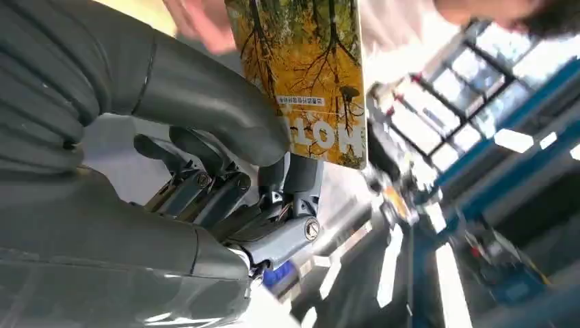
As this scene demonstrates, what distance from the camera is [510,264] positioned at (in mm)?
1753

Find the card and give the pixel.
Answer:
(308,75)

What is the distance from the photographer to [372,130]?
6.341 feet

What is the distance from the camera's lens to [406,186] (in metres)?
1.871
